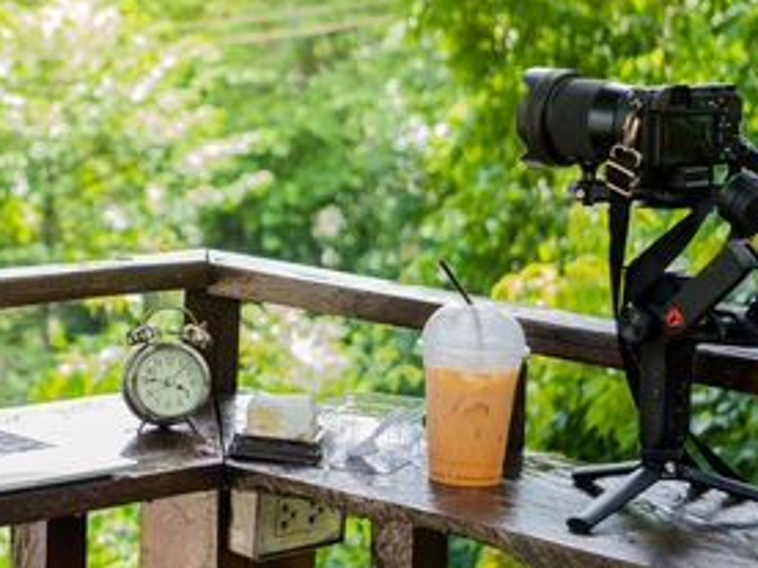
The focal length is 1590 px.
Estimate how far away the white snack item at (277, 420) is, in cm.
186.7
